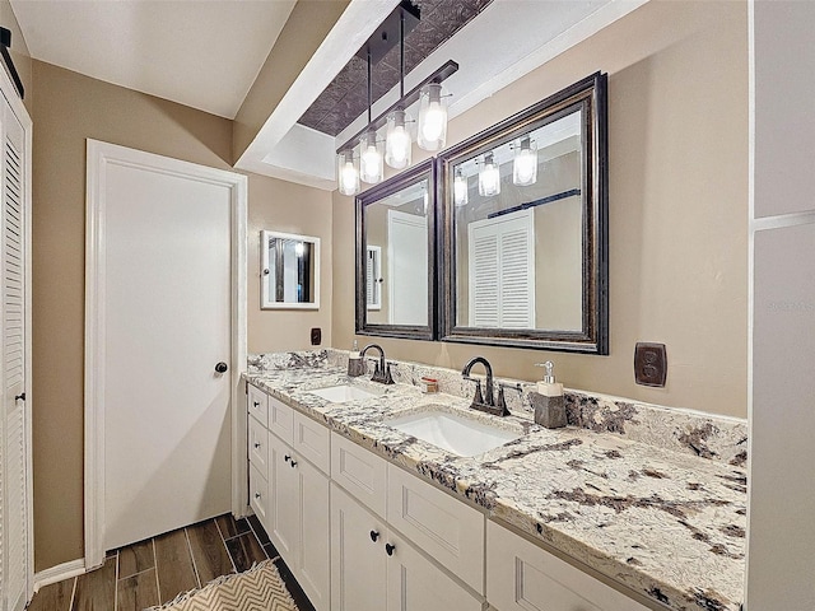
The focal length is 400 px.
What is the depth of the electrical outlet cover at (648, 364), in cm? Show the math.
Endpoints: (650, 342), (650, 387)
Real span ≈ 12.6 cm
Apparent span = 387 - 342 = 45 px
Distance from the camera = focal length * real span / apparent span = 400 * 12.6 / 45 = 112.0 cm
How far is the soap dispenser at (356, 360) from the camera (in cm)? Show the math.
Endpoints: (356, 340), (354, 377)
Real span ≈ 20.7 cm
Apparent span = sqrt((356 - 354)^2 + (377 - 340)^2) = 37 px
Distance from the camera = focal length * real span / apparent span = 400 * 20.7 / 37 = 223.8 cm
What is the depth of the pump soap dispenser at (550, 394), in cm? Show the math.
Endpoints: (545, 361), (553, 429)
Real span ≈ 21.3 cm
Apparent span = sqrt((553 - 545)^2 + (429 - 361)^2) = 68 px
Distance from the camera = focal length * real span / apparent span = 400 * 21.3 / 68 = 125.3 cm
